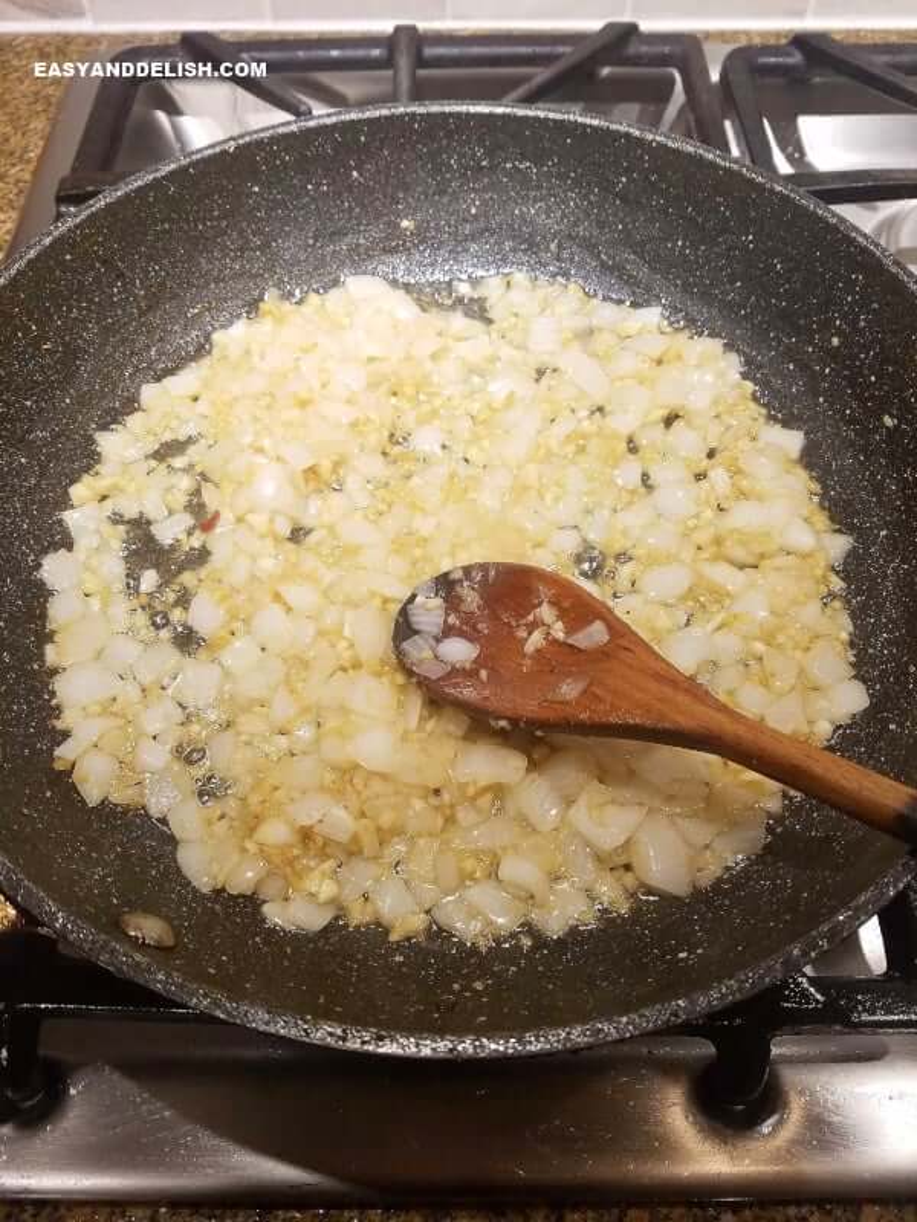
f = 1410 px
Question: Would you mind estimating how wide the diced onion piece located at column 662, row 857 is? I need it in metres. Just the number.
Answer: 0.014

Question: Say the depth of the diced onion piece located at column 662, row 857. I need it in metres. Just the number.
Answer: 0.344

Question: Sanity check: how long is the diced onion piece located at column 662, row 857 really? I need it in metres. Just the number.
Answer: 0.021

